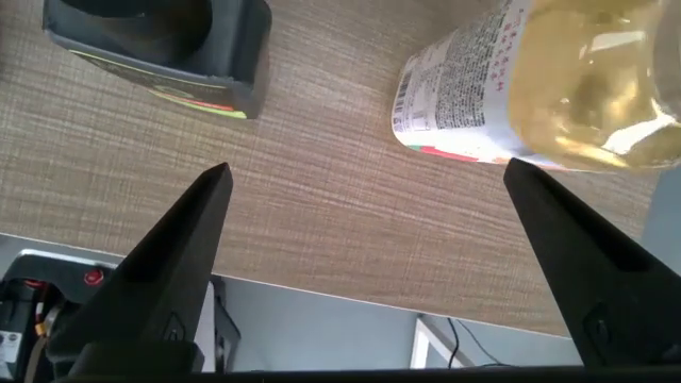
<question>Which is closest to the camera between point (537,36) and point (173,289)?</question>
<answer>point (173,289)</answer>
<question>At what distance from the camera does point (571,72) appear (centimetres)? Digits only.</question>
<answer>9</answer>
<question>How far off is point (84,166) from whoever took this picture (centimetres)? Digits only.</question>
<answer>20</answer>
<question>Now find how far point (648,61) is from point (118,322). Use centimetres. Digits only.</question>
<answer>13</answer>
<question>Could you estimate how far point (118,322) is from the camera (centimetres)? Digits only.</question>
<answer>7</answer>
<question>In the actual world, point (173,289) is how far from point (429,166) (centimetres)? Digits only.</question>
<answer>20</answer>
